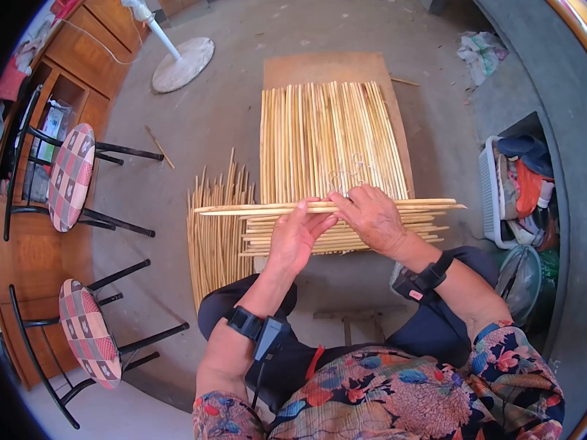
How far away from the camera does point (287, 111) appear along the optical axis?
0.590 meters

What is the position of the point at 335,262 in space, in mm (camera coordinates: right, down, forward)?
(143, 144, 749)

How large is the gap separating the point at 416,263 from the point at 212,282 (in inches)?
28.10

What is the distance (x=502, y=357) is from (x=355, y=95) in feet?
2.253

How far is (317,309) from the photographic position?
28.66 inches

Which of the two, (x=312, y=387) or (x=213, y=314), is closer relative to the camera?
(x=312, y=387)

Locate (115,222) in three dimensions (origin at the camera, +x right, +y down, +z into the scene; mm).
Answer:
(-720, 14, 699)

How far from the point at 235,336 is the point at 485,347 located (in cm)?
34.4

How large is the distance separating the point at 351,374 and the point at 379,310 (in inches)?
18.69

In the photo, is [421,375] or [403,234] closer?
[421,375]

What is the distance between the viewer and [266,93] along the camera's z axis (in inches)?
23.68

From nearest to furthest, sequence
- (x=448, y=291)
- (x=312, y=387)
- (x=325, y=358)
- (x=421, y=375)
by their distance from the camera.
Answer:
(x=421, y=375)
(x=312, y=387)
(x=448, y=291)
(x=325, y=358)

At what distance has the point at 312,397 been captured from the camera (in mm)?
222

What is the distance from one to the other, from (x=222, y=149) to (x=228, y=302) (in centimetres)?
65.3

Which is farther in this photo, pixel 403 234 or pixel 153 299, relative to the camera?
pixel 153 299

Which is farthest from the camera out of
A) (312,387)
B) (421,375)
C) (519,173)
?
(519,173)

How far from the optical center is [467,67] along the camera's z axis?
2.290ft

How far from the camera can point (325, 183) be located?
0.569 meters

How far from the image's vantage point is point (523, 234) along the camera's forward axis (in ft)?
1.561

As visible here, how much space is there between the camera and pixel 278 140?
23.27 inches

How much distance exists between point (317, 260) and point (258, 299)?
46.7cm

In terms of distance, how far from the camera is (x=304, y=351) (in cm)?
39.0

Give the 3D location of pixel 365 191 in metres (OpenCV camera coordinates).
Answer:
(0.108, -0.044, 0.327)
